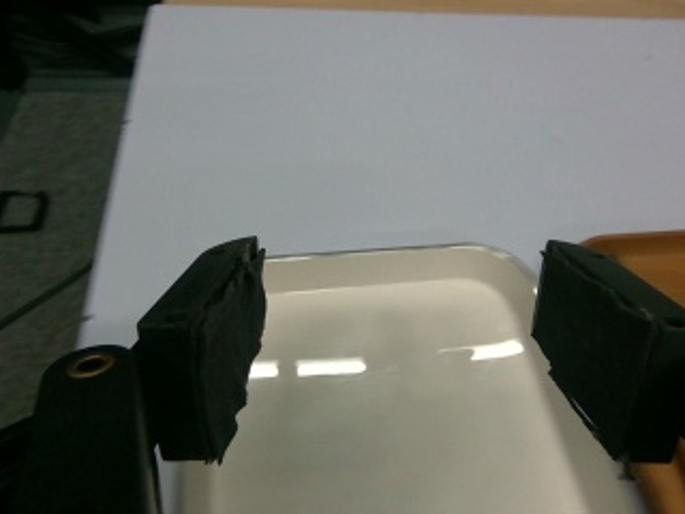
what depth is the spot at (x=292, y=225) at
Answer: around 0.23 m
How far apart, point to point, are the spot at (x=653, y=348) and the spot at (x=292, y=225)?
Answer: around 0.18 m
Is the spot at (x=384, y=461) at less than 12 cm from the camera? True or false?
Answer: false
